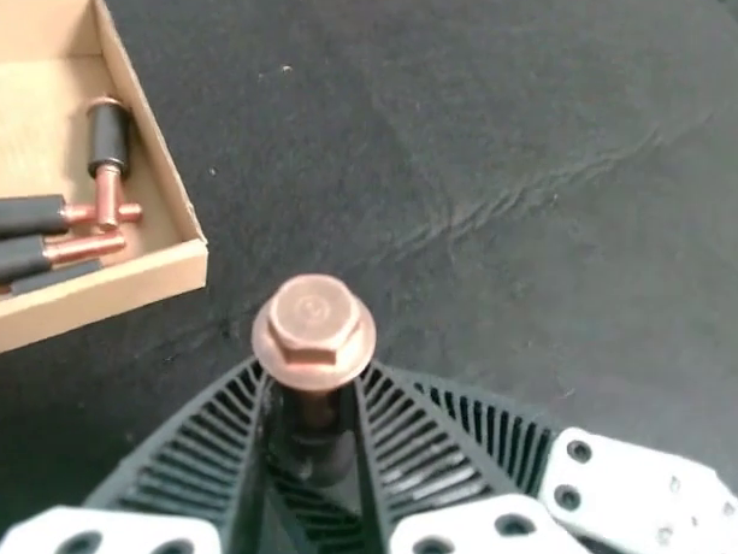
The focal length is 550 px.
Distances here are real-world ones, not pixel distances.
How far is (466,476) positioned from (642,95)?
0.402m

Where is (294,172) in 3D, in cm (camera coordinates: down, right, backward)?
(-5.6, -4.0, -29.3)

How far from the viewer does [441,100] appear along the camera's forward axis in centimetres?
34.5

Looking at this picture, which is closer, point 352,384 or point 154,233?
point 352,384

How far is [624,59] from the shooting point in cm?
41.6

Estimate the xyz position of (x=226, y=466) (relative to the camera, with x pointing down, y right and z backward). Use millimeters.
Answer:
(31, -23, -90)

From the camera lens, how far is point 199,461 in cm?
9.0

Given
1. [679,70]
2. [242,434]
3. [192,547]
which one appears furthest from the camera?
[679,70]

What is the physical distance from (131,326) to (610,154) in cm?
31.3

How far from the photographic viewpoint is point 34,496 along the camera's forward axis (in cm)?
20.6

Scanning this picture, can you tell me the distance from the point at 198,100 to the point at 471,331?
19.1 centimetres

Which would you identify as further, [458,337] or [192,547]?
[458,337]

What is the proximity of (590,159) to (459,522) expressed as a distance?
13.14 inches

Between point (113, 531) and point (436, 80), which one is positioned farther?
point (436, 80)

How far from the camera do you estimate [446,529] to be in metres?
0.074

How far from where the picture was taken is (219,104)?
0.298 metres

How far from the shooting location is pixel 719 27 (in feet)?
1.555

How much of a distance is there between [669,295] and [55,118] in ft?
1.143

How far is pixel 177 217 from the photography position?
25.0 centimetres

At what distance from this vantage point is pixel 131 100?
263mm

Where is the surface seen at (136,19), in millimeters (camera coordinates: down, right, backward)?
(-144, -130, -305)

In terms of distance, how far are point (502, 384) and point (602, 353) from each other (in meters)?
0.064

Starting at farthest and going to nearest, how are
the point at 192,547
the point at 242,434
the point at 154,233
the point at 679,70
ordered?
the point at 679,70
the point at 154,233
the point at 242,434
the point at 192,547
